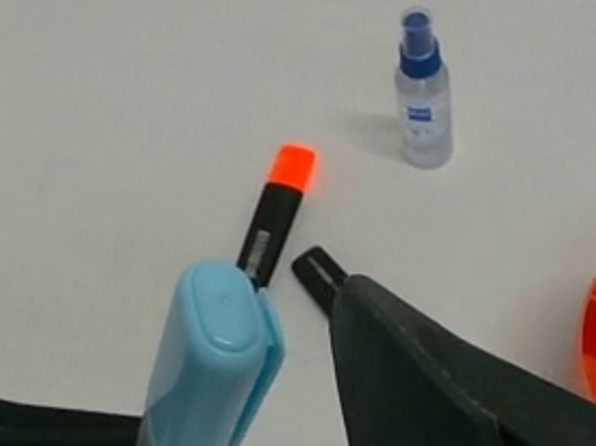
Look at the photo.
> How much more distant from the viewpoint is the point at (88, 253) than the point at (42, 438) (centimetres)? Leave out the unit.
38.8
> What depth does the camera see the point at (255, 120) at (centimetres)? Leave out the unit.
62.1
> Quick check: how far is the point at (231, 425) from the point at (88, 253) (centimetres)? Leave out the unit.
44.5
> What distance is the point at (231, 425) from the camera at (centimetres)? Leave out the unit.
16.3
